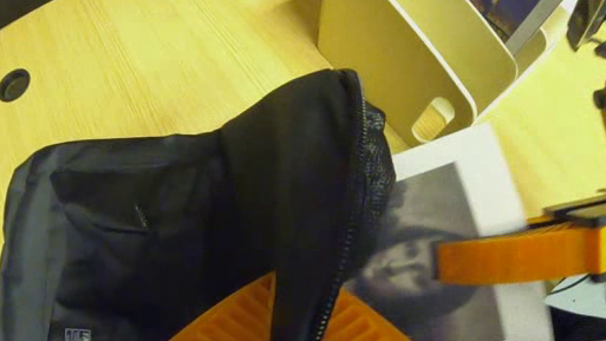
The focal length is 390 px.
Operator: Tell me the distance between the camera and the surface at (143,131). Measure in centimeters.
Robot: approx. 40.0 cm
Operator: Tell me the distance between the camera and the surface at (137,280). Measure in centimeters.
Robot: approx. 28.3 cm
Operator: Tell me the distance between the camera and the surface at (67,164). Measure in centimeters.
Robot: approx. 30.3 cm
Operator: Tell me the distance between the camera and the surface at (308,142). Measure in centimeters.
Robot: approx. 14.1 cm
Operator: Tell me the distance between the camera and the surface at (108,185). Measure in centimeters.
Robot: approx. 30.0 cm
Operator: Tell me the distance between the camera and the surface at (126,179). Measure in centimeters.
Robot: approx. 30.4 cm
